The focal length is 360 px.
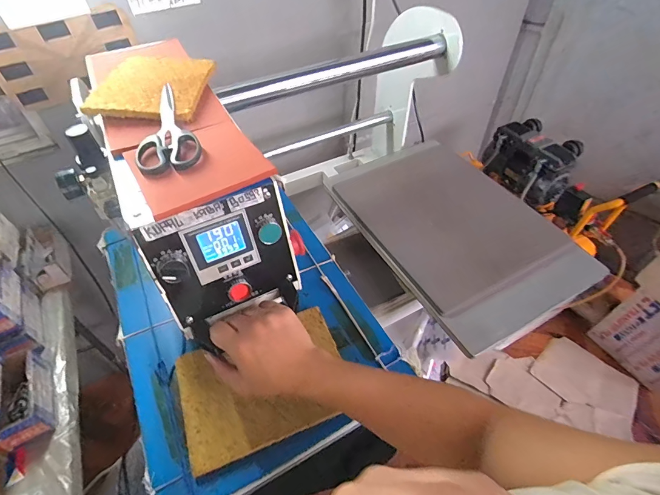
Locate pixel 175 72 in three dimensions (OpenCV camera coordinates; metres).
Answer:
(-0.226, -0.257, 0.531)

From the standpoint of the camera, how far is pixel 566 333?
168.4 centimetres

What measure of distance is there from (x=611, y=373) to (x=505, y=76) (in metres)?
1.415

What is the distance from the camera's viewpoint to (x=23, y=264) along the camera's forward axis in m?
0.926

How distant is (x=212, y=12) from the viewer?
0.891 metres

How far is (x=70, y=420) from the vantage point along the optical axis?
2.457 ft

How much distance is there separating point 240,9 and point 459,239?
801 millimetres

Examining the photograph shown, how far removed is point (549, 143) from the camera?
1262mm

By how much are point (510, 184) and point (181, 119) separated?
1.310m

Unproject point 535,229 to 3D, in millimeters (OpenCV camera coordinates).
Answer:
(478, -42, 842)

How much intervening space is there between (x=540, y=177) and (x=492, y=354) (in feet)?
2.623

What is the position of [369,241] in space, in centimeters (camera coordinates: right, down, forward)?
(9.7, -1.4, 90.0)

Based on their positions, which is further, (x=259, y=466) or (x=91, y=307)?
(x=91, y=307)

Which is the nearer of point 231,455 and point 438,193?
point 231,455

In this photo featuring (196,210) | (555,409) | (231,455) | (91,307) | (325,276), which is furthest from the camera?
(555,409)

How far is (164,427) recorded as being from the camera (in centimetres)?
53.4

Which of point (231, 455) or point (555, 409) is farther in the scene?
point (555, 409)

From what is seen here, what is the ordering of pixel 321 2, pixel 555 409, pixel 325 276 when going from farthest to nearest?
pixel 555 409 > pixel 321 2 > pixel 325 276

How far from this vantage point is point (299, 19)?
1.012 metres

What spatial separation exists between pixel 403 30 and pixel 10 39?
87.9 centimetres

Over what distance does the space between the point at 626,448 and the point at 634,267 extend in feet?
6.672

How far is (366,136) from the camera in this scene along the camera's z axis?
1422 mm

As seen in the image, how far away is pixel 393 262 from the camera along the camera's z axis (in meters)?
0.836
